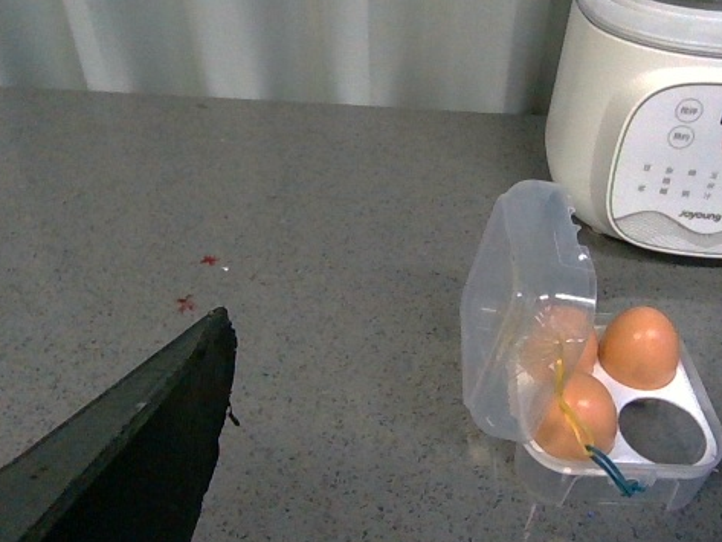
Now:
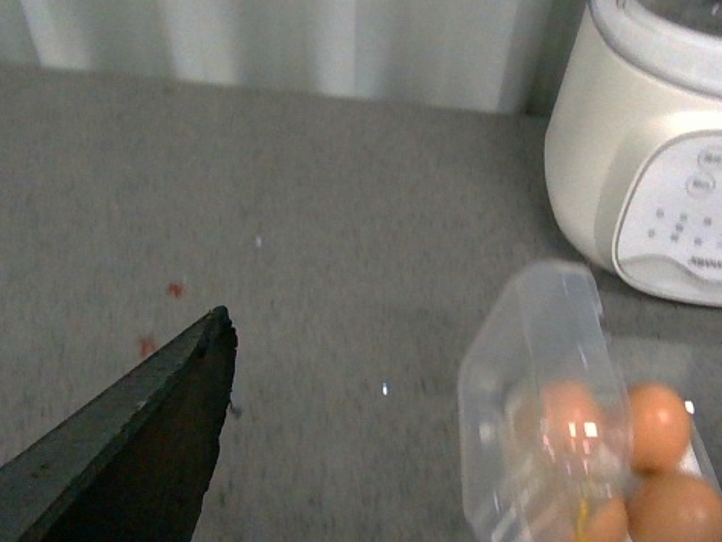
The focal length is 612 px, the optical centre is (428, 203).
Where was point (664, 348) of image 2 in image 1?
[664, 300]
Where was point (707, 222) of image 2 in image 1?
[692, 173]
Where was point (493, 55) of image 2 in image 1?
[497, 57]
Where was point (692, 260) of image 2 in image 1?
[682, 213]
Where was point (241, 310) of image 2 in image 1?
[269, 275]
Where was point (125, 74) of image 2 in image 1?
[162, 93]
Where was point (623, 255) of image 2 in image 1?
[617, 213]
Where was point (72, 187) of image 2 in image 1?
[117, 183]
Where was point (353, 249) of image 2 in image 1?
[370, 225]
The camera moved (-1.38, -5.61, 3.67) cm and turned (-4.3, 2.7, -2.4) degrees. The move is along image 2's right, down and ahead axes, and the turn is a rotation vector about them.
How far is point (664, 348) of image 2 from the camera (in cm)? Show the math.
In image 1: (664, 300)
Lens distortion: small
Corrected for the turn = (664, 300) rotated by (4.3, -2.7, 2.4) degrees = (626, 261)
Shift in y = 261 - 348 = -87 px
Pixels from centre = 261 - 203 = 58 px
Depth = (focal length * move down - pixels from centre * move ahead) / shift = (612 * (-5.61) - 58 * 3.67) / (-87) = (-3433.32 - 212.86) / (-87) = -3646.18 / (-87) = 41.9 cm
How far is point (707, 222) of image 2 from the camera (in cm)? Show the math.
In image 1: (692, 173)
Lens distortion: small
Corrected for the turn = (692, 173) rotated by (4.3, -2.7, 2.4) degrees = (662, 138)
Shift in y = 138 - 222 = -84 px
Pixels from centre = 138 - 203 = -65 px
Depth = (focal length * move down - pixels from centre * move ahead) / shift = (612 * (-5.61) - (-65) * 3.67) / (-84) = (-3433.32 - (-238.55)) / (-84) = -3194.77 / (-84) = 38.0 cm
